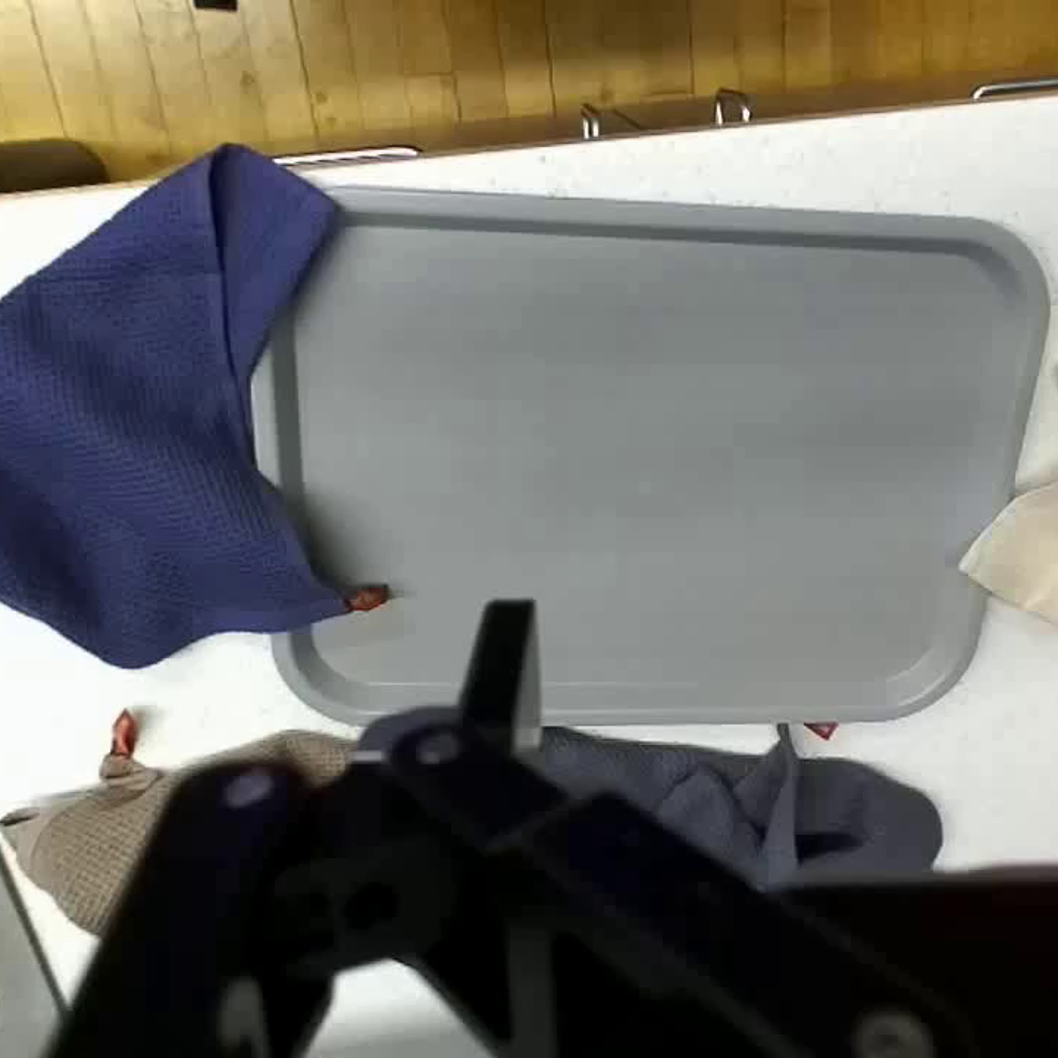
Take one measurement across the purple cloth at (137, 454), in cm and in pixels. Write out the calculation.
Actual size ≈ 20.6 cm
Edge pixels: (40, 269), (230, 632)
Size in the image = √((230 − 40)² + (632 − 269)²) = 410 px
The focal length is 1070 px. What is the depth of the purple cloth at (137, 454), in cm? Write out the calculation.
Distance = focal length × actual size / size in the image = 1070 × 20.6 / 410 = 53.8 cm
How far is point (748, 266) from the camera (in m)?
0.56
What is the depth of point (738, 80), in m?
1.34
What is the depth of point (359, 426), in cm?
56.8
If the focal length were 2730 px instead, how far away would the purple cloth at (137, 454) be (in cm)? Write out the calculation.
Distance = focal length × actual size / size in the image = 2730 × 20.6 / 410 = 137.2 cm
